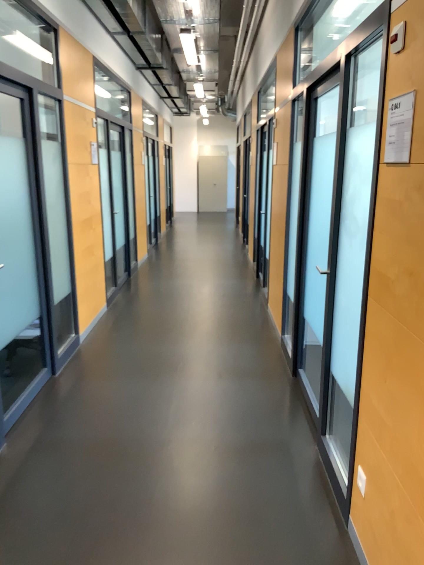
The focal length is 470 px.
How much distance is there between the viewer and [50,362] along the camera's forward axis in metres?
3.48

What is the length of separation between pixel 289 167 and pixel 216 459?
2369mm

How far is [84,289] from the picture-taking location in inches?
172

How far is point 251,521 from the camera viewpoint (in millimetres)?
2129

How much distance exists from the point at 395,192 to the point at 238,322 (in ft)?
11.0

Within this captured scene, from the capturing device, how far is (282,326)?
13.7 ft

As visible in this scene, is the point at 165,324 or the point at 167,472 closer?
the point at 167,472

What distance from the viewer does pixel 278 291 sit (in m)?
4.29

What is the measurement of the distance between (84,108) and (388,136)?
3339mm

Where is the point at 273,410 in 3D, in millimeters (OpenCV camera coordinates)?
(411, 880, 3098)

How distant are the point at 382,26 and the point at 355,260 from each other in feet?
3.12

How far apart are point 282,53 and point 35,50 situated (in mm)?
2149

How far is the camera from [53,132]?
3324 millimetres

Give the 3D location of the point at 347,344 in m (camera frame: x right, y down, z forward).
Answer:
(0.61, 0.30, 2.11)

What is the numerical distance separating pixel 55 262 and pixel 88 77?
1.79 m

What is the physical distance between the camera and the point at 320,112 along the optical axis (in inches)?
166

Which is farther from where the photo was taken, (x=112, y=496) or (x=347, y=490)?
(x=112, y=496)

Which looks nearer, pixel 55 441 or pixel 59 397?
pixel 55 441

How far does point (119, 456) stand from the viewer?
2.59 m

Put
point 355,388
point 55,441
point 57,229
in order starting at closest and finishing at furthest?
1. point 355,388
2. point 55,441
3. point 57,229

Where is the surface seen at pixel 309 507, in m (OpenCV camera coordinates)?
(0.46, 1.08, 2.21)

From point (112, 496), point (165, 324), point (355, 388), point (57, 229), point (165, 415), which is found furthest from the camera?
point (165, 324)

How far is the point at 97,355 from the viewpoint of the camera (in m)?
3.96
